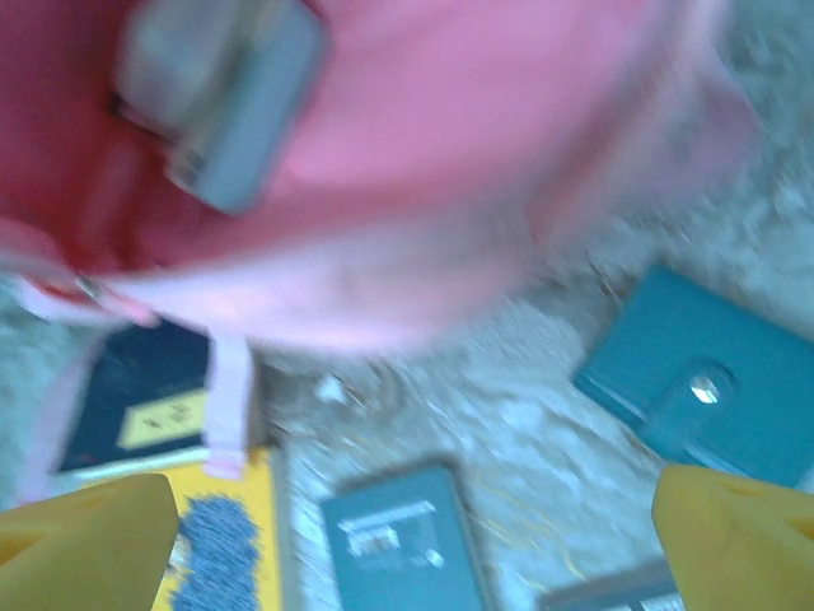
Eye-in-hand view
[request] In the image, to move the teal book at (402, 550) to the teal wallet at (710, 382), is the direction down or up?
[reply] Up.
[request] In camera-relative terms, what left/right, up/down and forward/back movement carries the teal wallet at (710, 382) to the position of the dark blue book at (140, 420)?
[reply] Left: 35.4 cm, down: 5.3 cm and forward: 14.9 cm.
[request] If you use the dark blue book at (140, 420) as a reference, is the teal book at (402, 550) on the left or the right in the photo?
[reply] Right.
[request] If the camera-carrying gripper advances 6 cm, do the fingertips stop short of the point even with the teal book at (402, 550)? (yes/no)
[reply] Yes.
